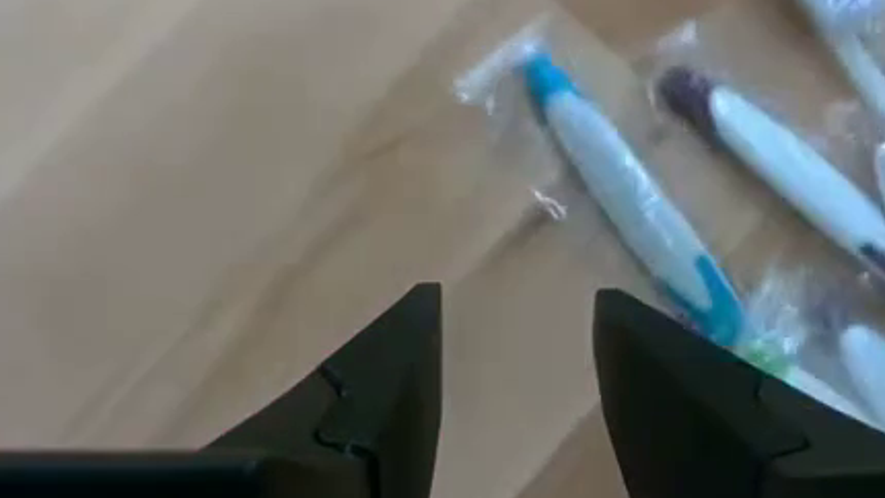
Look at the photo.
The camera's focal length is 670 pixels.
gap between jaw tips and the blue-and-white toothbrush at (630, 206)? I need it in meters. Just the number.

0.065

